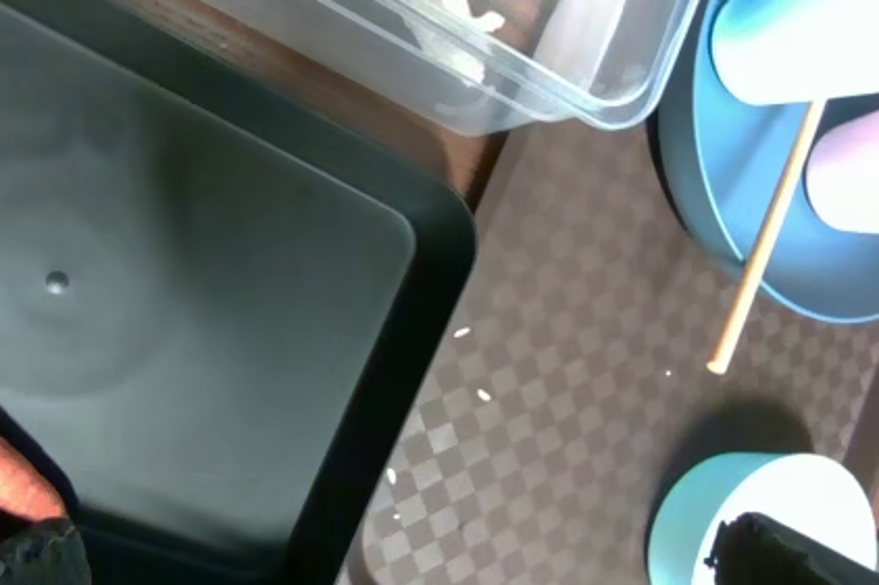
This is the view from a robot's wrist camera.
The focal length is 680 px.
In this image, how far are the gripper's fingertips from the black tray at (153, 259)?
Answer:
about 7.7 inches
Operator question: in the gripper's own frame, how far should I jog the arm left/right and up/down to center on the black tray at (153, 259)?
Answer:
left: 3.7 inches and down: 0.9 inches
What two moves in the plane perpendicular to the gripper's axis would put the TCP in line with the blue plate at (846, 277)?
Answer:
right: 9.3 inches and down: 2.6 inches
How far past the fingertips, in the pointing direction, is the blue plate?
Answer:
about 10.0 inches
